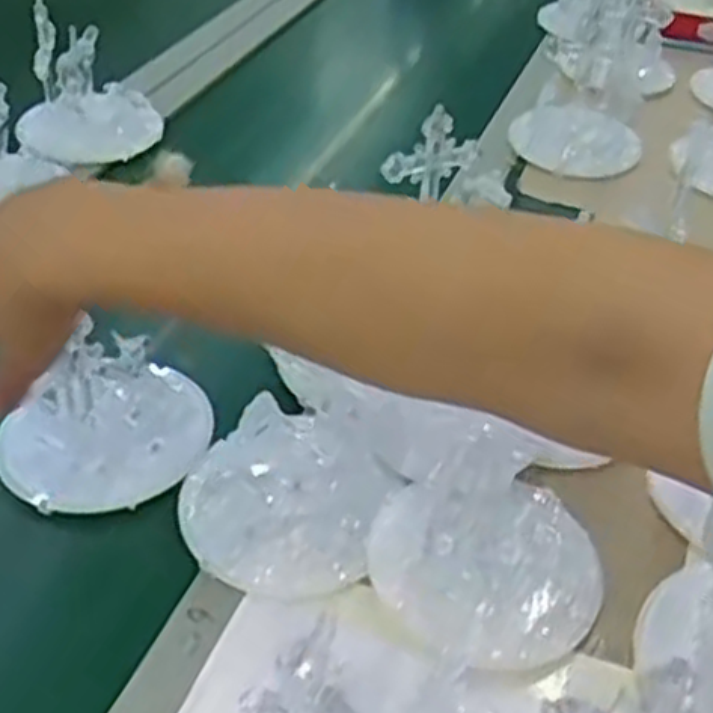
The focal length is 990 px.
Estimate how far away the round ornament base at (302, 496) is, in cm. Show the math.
Opposite edges: (181, 484), (366, 570)
Physical span ≈ 12.0 cm
Span in pixels = sqrt((366 - 181)^2 + (570 - 484)^2) = 204 px
Depth = focal length * physical span / span in pixels = 990 * 12.0 / 204 = 58.2 cm
